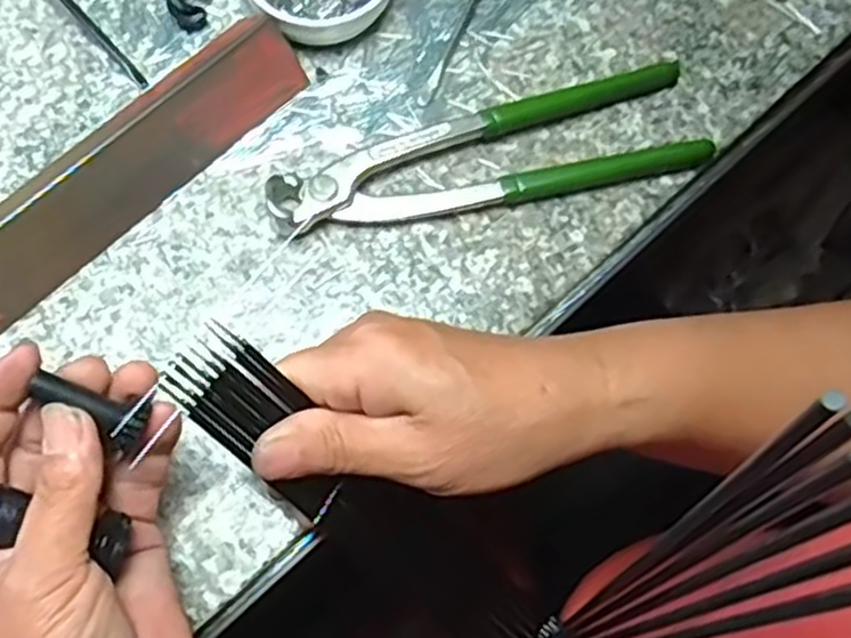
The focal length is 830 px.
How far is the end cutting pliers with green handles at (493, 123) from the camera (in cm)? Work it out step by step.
Edge pixels: (266, 189), (677, 81)
Actual span ≈ 19.2 cm
Apparent span = √((677 - 266)² + (189 - 81)²) = 425 px
Distance from the camera = focal length · actual span / apparent span = 830 · 19.2 / 425 = 37.5 cm
